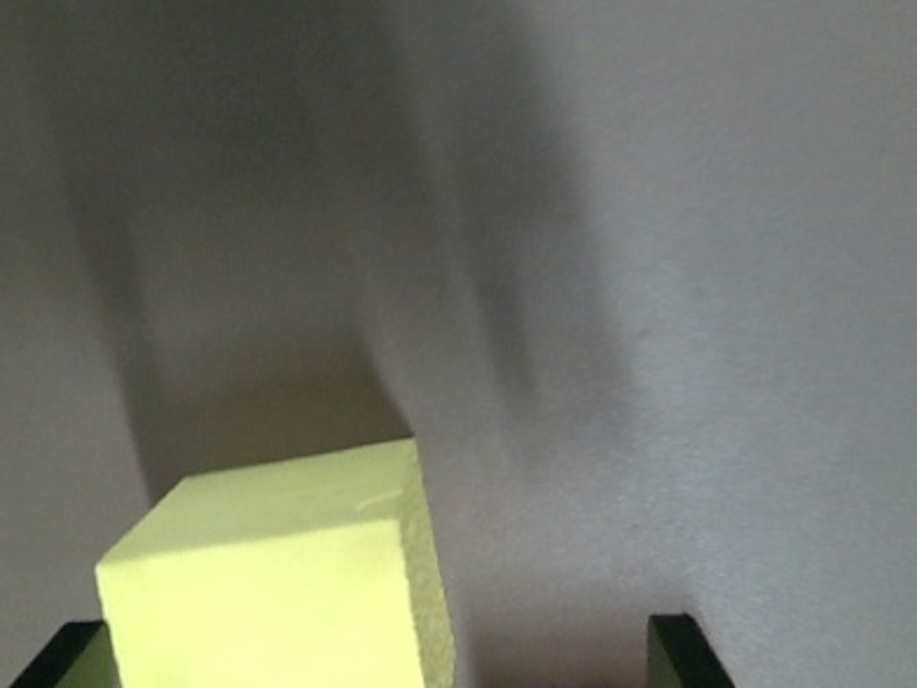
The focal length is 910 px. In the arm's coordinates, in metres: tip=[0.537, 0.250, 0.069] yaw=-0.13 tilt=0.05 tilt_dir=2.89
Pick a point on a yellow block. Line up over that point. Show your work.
Yellow block: pixel (274, 600)
Going straight down, the gripper lands at: (390, 598)
Offset right in the image ≈ -0.023 m
Offset up in the image ≈ 0.000 m
Image right, in the arm's axes = (cos(yaw), sin(yaw)) = (cos(-0.13), sin(-0.13)) = (0.992, -0.130)
Image up, in the arm's axes = (-sin(yaw), cos(yaw)) = (0.130, 0.992)
Move = offset right × image right + offset up × image up = -0.023 × (0.992, -0.130) + 0.000 × (0.130, 0.992) = (-0.023, 0.003) m
New position = tip + move = (0.537, 0.250) + (-0.023, 0.003) = (0.514, 0.253) m
Length of the move = √((-0.023)² + 0.003²) = 0.023 m
Lined up before moving (within 0.02 m)? 0.023 ≥ 0.02, so no
